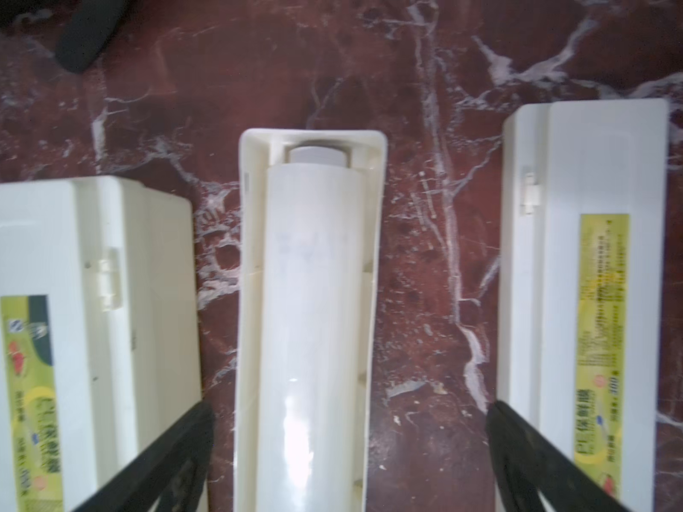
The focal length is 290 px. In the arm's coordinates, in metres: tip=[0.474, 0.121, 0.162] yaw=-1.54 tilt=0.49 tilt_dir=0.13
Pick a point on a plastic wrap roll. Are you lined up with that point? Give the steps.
Plastic wrap roll: pixel (314, 228)
Where the gripper would land: (358, 339)
Gap right in the picture ≈ -0.025 m
Gap up in the picture ≈ 0.066 m
Picture right, in the arm's axes = (cos(yaw), sin(yaw)) = (cos(-1.54), sin(-1.54)) = (0.031, -1.000)
Picture up, in the arm's axes = (-sin(yaw), cos(yaw)) = (1.000, 0.031)
Move = gap right * picture right + gap up * picture up = -0.025 * (0.031, -1.000) + 0.066 * (1.000, 0.031) = (0.065, 0.027) m
Goal = tip + move = (0.474, 0.121) + (0.065, 0.027) = (0.539, 0.148) m
Length of the move = sqrt(0.065^2 + 0.027^2) = 0.070 m
Lined up (within 0.02 m)? 0.070 >= 0.02, so no
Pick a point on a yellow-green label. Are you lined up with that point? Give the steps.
Yellow-green label: pixel (604, 230)
Where the gripper would land: (358, 339)
Gap right in the picture ≈ 0.166 m
Gap up in the picture ≈ 0.068 m
Picture right, in the arm's axes = (cos(yaw), sin(yaw)) = (cos(-1.54), sin(-1.54)) = (0.031, -1.000)
Picture up, in the arm's axes = (-sin(yaw), cos(yaw)) = (1.000, 0.031)
Move = gap right * picture right + gap up * picture up = 0.166 * (0.031, -1.000) + 0.068 * (1.000, 0.031) = (0.073, -0.164) m
Goal = tip + move = (0.474, 0.121) + (0.073, -0.164) = (0.547, -0.043) m
Length of the move = sqrt(0.073^2 + (-0.164)^2) = 0.180 m
Lined up (within 0.02 m)? 0.180 >= 0.02, so no
